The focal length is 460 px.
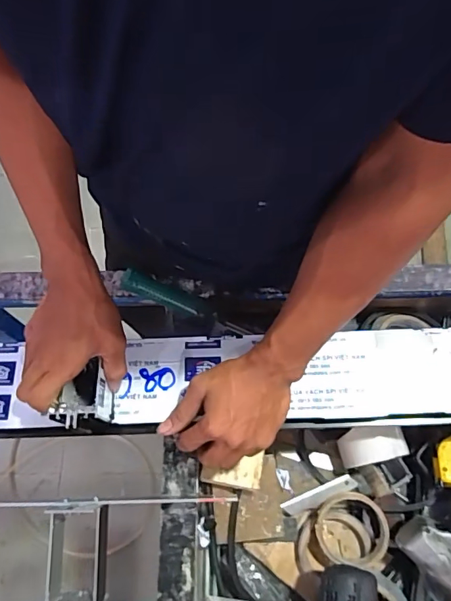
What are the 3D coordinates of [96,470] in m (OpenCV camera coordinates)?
(-0.353, 0.467, 1.270)

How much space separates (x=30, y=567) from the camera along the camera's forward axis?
1.271 meters

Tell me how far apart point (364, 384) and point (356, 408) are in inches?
1.19

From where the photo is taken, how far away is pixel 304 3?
0.209m

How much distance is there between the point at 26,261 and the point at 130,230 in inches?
45.21

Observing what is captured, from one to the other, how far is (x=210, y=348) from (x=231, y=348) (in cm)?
2.5

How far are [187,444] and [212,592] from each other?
0.237m

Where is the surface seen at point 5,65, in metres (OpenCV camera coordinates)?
(-0.183, -0.195, 0.386)

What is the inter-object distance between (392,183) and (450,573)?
1.539 ft

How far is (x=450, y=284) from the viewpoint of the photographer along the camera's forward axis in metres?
0.632

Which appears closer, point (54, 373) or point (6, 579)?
point (54, 373)

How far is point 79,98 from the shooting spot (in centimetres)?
30.3

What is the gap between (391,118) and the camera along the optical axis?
28.0cm

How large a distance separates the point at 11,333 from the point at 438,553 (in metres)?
0.715

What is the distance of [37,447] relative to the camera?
132.3 centimetres

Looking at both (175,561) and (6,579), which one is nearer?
(175,561)

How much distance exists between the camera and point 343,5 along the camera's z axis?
0.205m

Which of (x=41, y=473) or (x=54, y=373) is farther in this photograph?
(x=41, y=473)

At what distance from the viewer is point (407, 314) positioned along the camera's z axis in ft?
2.243

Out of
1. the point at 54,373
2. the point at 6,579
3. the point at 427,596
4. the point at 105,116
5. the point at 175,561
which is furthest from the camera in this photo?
the point at 6,579

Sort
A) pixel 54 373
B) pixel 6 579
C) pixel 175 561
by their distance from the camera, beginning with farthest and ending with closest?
pixel 6 579
pixel 175 561
pixel 54 373

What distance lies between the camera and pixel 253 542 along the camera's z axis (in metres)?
0.602

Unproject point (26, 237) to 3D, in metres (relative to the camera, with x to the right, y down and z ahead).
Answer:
(-0.681, -0.217, 1.587)
